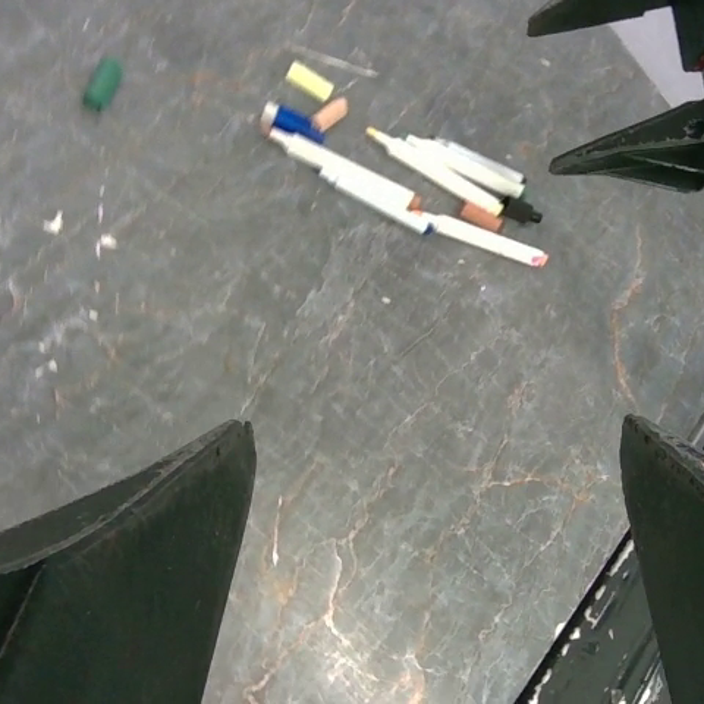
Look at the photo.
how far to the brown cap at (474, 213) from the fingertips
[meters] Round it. Looks like 0.33 meters.
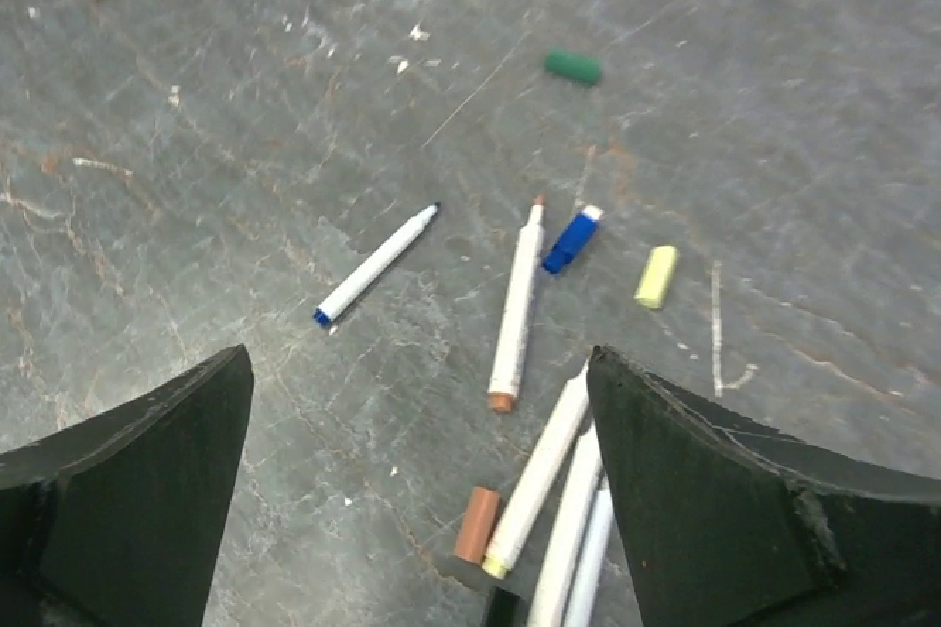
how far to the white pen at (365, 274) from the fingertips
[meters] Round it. Looks like 0.15 meters.
